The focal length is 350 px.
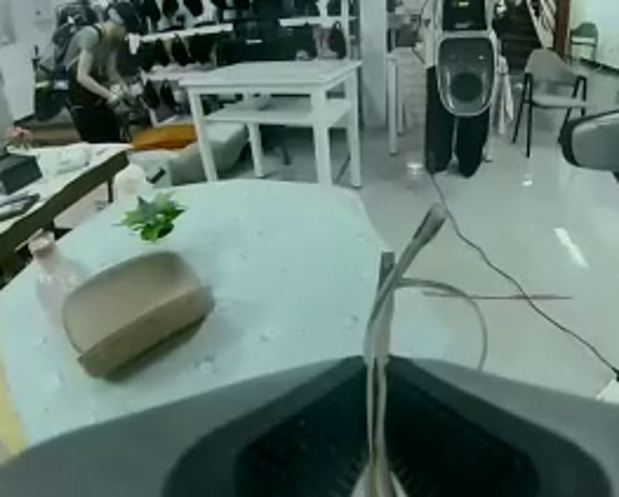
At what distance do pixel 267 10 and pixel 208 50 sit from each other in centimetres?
65.7

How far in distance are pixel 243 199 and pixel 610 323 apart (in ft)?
4.441

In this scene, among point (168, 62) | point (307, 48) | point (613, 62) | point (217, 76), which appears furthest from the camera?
point (613, 62)

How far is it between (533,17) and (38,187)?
5.746 metres

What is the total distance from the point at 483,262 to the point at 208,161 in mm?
1485

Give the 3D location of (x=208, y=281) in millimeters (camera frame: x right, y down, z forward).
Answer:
(-139, 47, 495)

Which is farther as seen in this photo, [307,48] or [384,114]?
[384,114]

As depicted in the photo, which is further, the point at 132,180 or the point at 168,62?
the point at 168,62

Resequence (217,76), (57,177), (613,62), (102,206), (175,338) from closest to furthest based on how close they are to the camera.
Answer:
1. (175,338)
2. (57,177)
3. (217,76)
4. (102,206)
5. (613,62)

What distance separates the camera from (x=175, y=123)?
2940 millimetres

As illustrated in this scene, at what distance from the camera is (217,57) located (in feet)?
8.735

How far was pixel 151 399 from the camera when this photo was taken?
352 millimetres

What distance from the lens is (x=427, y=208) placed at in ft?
6.248

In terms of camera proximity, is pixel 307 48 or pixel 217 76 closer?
pixel 217 76

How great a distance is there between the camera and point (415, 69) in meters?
2.083

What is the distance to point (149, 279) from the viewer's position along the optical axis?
0.441 meters

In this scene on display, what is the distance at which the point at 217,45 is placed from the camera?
102.46 inches

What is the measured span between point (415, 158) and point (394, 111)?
1.250 feet

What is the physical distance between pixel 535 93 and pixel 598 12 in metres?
3.853

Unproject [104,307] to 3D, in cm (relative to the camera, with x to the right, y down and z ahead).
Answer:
(-23.6, 7.3, 39.8)

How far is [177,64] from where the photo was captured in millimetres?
2823

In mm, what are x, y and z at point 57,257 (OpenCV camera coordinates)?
(-320, 21, 422)

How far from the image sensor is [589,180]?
6.232 feet
